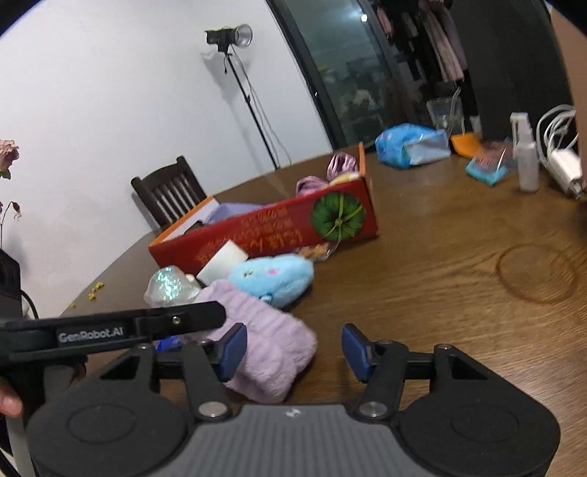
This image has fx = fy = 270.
Q: how far away is the small blue packet at pixel column 488, row 169 from the camera in this shot
a: 0.29 meters
b: 0.15 meters
c: 0.58 meters
A: a
Q: What's the distance to the blue tissue pack at pixel column 411, row 149 from the camera position?
a: 0.42 meters
b: 0.74 meters
A: a
Q: depth of the point at column 435, row 190
a: 0.24 meters
b: 0.33 meters
c: 0.12 meters
d: 0.17 meters
A: b
